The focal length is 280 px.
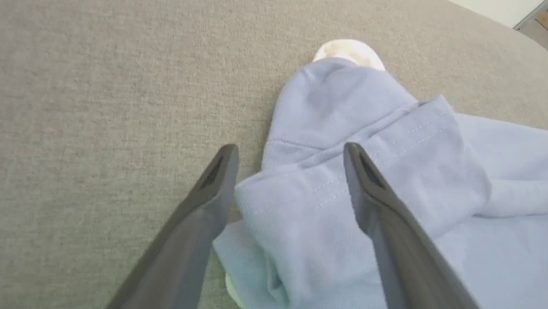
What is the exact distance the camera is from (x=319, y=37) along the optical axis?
0.726 ft

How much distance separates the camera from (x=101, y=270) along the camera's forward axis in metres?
0.12

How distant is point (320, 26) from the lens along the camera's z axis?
0.23 m

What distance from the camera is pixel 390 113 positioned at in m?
0.16

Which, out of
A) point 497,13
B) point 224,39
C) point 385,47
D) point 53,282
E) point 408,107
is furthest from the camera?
point 497,13

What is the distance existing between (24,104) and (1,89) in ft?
0.05

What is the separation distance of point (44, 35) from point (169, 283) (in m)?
0.17

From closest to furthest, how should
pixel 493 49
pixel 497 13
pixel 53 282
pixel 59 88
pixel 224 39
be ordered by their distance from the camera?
1. pixel 53 282
2. pixel 59 88
3. pixel 224 39
4. pixel 493 49
5. pixel 497 13

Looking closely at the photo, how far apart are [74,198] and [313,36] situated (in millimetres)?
195

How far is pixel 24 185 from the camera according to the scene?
4.72 inches

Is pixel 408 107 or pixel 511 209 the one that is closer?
pixel 408 107

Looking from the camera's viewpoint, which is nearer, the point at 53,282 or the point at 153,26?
the point at 53,282

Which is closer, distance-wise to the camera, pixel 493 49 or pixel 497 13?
pixel 493 49

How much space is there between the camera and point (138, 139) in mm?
142

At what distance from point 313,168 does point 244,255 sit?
0.05 m

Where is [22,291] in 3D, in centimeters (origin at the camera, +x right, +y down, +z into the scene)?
(-9.9, 5.4, 10.9)

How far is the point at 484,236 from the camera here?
19.7cm

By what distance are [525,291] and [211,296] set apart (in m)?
0.23

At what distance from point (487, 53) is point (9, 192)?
0.48 metres

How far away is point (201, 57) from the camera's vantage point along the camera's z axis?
0.571 ft

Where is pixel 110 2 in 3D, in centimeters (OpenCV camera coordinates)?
(-10.6, -9.8, 16.9)

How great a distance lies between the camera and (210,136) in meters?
0.15

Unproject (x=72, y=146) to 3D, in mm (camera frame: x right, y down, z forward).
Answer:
(-96, -4, 131)
